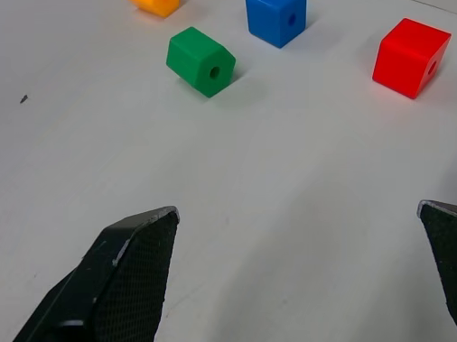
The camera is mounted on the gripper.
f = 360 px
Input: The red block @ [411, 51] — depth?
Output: The red block @ [411, 51] sits about 188 mm away.
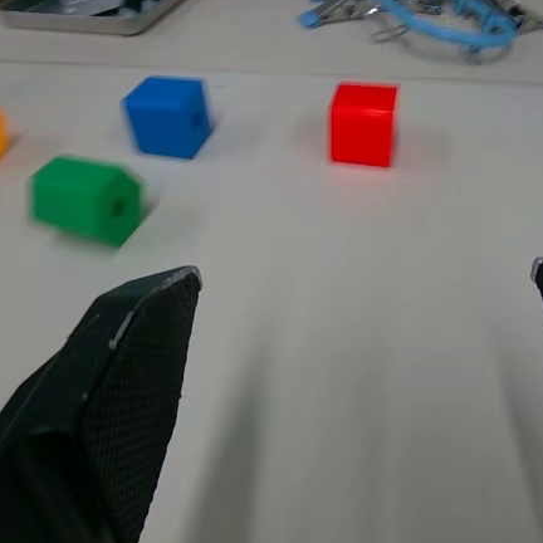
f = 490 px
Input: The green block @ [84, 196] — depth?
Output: The green block @ [84, 196] sits about 172 mm away.
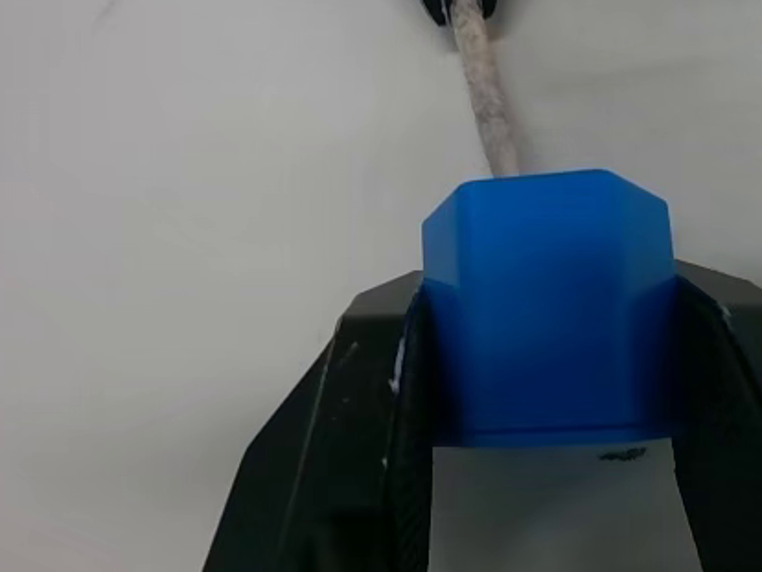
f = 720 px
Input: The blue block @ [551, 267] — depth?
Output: The blue block @ [551, 267] sits about 77 mm away.
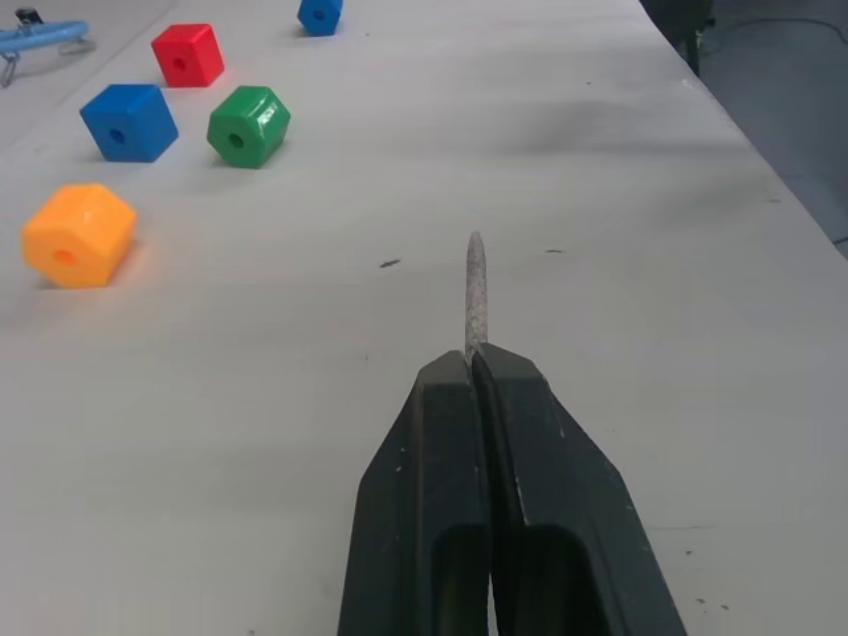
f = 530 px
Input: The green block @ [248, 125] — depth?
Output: The green block @ [248, 125] sits about 242 mm away.
